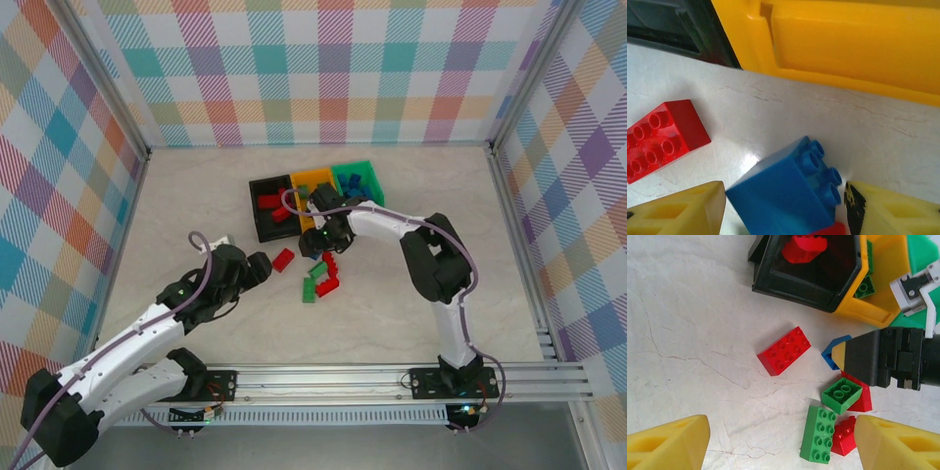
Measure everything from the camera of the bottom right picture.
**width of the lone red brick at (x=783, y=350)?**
That'd be about 3.2 centimetres.

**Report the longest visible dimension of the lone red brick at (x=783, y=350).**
Maybe 6.5 centimetres.

